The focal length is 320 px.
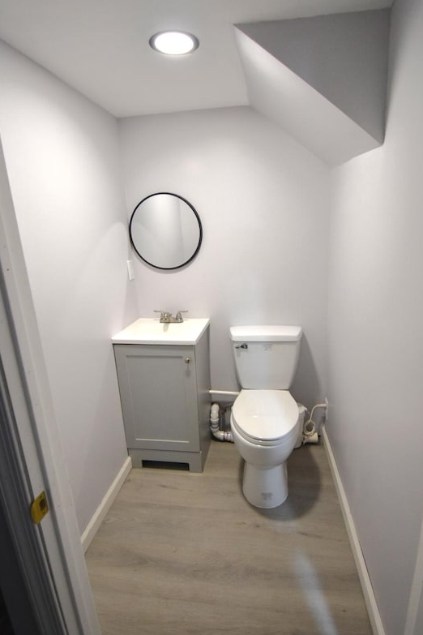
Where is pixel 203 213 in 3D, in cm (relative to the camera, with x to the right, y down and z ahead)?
(-4, -64, 198)

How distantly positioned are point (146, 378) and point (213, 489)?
752 mm

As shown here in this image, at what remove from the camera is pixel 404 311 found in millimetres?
894

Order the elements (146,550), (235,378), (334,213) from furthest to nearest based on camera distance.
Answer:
(235,378)
(334,213)
(146,550)

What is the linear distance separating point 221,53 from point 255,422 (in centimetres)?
162

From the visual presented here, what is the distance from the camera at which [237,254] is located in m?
2.01

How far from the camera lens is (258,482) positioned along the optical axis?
162 centimetres

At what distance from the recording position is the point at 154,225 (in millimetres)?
2030

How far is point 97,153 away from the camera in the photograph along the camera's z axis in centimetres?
170

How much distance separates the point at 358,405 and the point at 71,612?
3.93 ft

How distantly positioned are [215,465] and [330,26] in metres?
2.15

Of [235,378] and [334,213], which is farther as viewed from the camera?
[235,378]

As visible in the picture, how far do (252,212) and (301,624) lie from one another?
77.1 inches

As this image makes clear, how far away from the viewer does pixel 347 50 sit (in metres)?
1.06

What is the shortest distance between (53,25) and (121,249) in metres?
1.05

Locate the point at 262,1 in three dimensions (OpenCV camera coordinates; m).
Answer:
(0.16, -0.96, 0.99)

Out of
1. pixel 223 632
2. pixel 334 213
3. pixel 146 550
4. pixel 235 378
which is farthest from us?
pixel 235 378

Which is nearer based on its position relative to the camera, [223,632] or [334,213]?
[223,632]

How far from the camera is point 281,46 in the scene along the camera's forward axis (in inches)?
42.7

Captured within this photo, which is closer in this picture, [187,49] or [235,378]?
[187,49]

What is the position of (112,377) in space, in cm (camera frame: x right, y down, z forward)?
(-56, 34, 179)

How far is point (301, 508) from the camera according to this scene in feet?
5.33

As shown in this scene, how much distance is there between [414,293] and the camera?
0.83 metres
